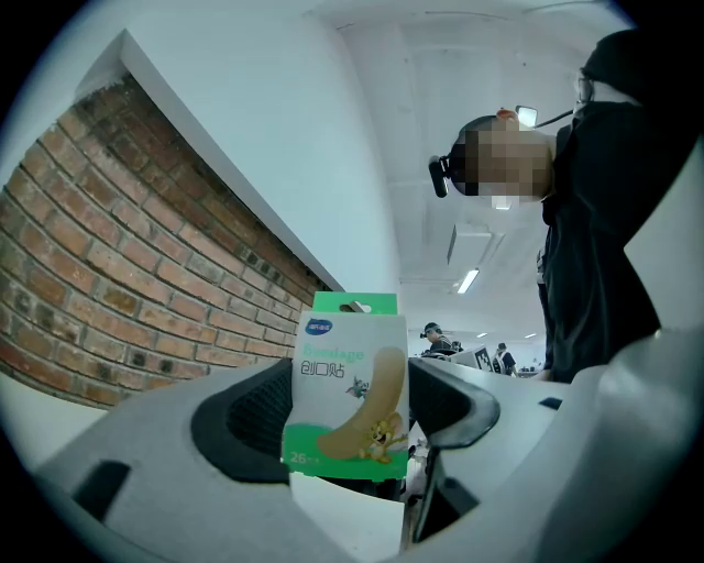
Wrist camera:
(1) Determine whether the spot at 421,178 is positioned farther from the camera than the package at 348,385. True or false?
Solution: true
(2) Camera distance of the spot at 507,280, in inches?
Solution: Its depth is about 116.8 in.
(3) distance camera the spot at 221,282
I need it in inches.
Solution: 17.8 in, roughly.
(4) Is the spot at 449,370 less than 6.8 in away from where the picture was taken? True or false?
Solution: true
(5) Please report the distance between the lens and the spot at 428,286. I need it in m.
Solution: Close to 4.144 m.
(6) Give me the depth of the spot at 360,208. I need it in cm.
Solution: 115.3 cm.
